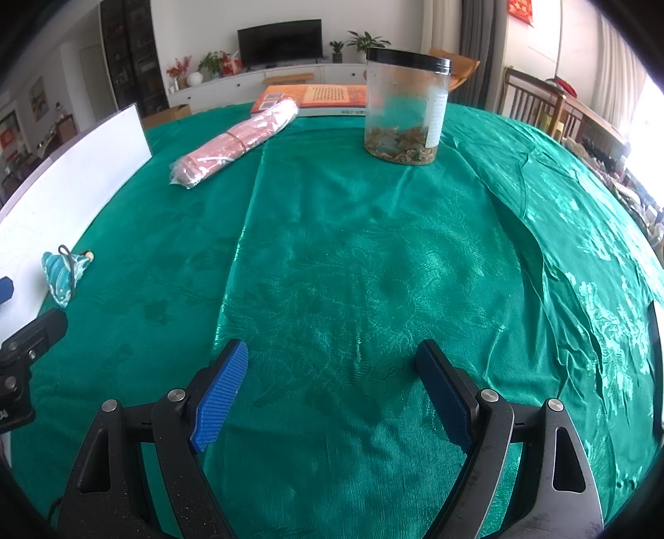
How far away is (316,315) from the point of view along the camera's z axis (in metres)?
0.132

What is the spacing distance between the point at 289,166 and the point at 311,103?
0.179 meters

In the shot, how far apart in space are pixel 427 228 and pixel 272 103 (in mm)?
331

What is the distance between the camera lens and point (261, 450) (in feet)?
0.293

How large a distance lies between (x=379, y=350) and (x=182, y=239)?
0.536 feet

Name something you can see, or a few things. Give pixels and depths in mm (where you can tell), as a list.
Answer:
- white box wall [74, 182]
- book [319, 97]: 342 mm
- pink roll [236, 143]: 241 mm
- pouch [62, 272]
- jar [407, 108]: 189 mm

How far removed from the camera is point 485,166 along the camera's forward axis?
236 mm

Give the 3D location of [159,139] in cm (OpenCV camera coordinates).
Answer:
(-31.8, -25.5, 35.7)

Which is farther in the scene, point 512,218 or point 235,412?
point 512,218

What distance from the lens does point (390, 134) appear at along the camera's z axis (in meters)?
0.216

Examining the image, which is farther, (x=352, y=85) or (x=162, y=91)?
(x=162, y=91)

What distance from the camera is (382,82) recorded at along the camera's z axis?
180 millimetres

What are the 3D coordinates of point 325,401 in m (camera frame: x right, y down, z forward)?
(-0.001, 0.057, 0.104)

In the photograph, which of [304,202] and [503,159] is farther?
[503,159]

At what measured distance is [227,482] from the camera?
0.078m

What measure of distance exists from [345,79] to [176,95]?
1851mm

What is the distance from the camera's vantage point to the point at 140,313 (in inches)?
5.28

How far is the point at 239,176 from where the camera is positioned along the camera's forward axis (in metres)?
0.227
